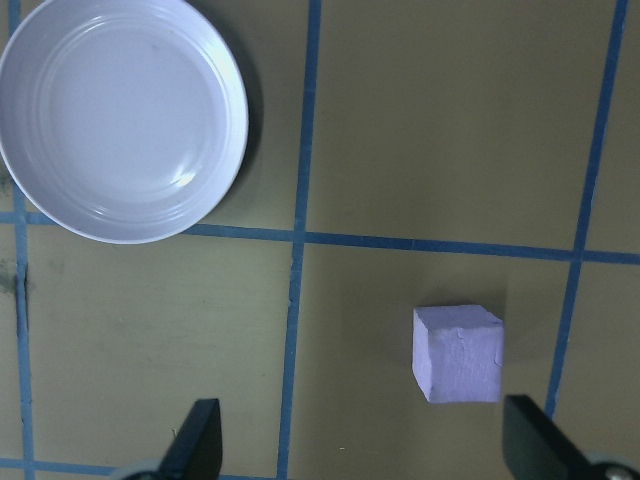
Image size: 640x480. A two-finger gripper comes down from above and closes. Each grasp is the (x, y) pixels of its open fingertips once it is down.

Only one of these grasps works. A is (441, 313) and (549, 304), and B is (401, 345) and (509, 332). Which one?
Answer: B

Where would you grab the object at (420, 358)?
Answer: [[401, 346], [508, 341]]

